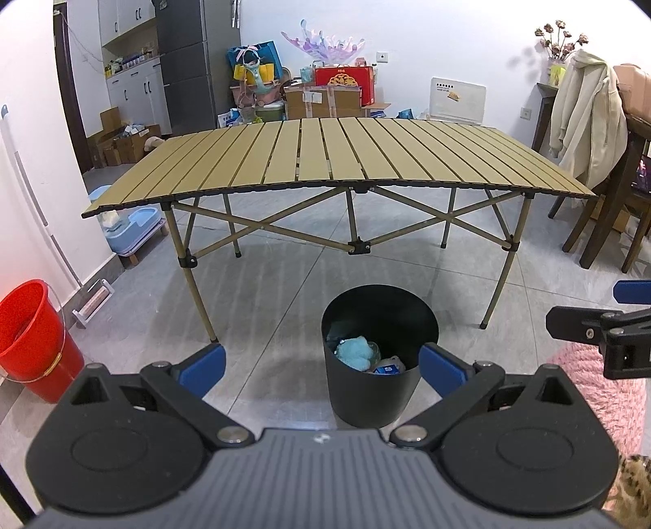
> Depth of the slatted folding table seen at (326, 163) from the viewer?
approximately 0.57 metres
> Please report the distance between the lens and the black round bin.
approximately 0.51 metres
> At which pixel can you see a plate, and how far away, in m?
not in the image
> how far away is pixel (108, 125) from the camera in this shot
approximately 2.59 metres
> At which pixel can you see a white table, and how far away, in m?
not in frame
